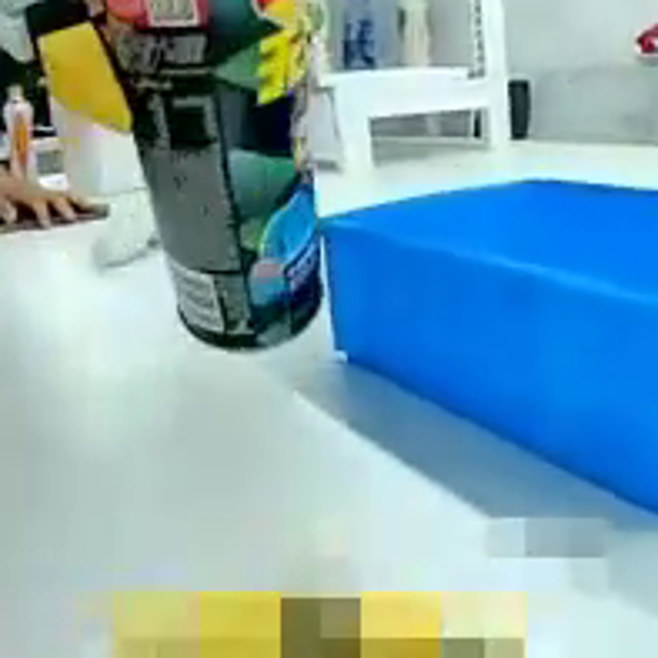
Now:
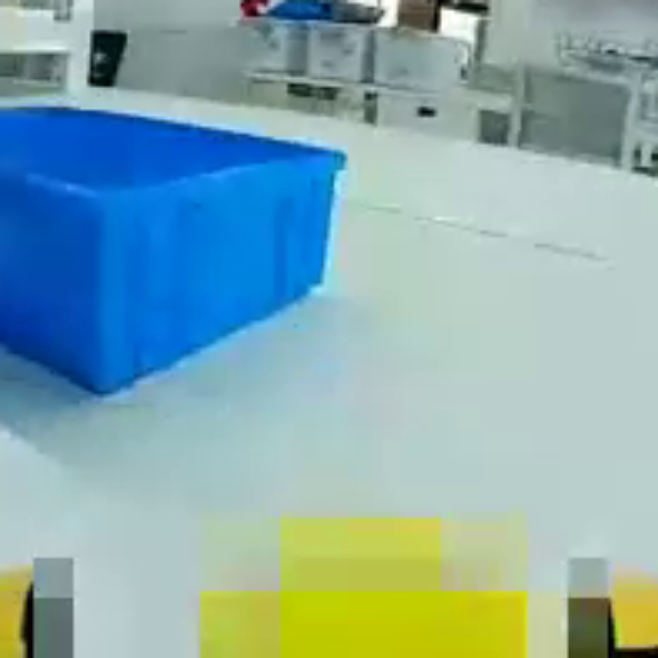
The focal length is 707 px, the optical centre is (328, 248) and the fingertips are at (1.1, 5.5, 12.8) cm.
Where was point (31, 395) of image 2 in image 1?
[583, 520]
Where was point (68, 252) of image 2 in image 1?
[644, 366]
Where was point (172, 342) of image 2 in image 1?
out of view
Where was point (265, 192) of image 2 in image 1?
out of view
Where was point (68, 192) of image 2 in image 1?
[642, 302]
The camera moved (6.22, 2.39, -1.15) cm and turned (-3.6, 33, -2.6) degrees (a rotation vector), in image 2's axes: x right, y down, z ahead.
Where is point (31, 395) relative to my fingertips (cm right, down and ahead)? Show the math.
Match in image 1: (583, 520)
Lens distortion: too large to triangulate
Depth: about 23.2 cm
Right of the camera: about -10.6 cm
Down from the camera: about 5.3 cm
Offset = (right, down, depth) - fingertips = (-10.6, 5.3, 23.2) - (1.1, 5.5, 12.8) = (-11.7, -0.2, 10.4) cm
Would closing now pinch that exact spot? no
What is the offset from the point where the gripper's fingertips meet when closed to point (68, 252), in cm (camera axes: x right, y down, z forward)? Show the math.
Match in image 1: (644, 366)
Lens distortion: too large to triangulate
Depth: about 22.7 cm
Right of the camera: about -8.8 cm
Down from the camera: about 0.1 cm
Offset = (right, down, depth) - fingertips = (-8.8, 0.1, 22.7) - (1.1, 5.5, 12.8) = (-9.9, -5.4, 9.9) cm
Would closing now pinch that exact spot? no
